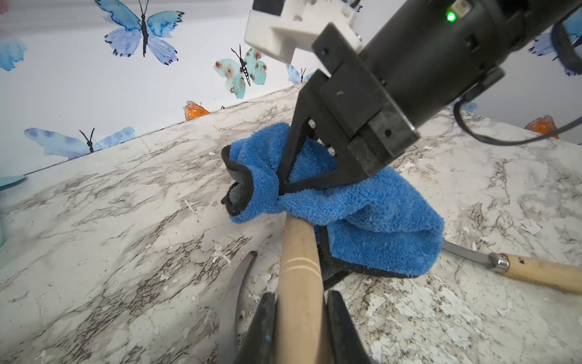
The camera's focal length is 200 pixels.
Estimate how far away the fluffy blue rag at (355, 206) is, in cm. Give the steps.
Actual size ≈ 16.9 cm
Edge pixels: (224, 159), (442, 237)
Apparent size = √((442 - 224)² + (237 - 159)²) = 232 px
Depth = focal length × actual size / apparent size = 200 × 16.9 / 232 = 14.6 cm
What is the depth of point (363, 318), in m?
0.180
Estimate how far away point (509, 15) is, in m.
0.075
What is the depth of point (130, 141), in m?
0.382
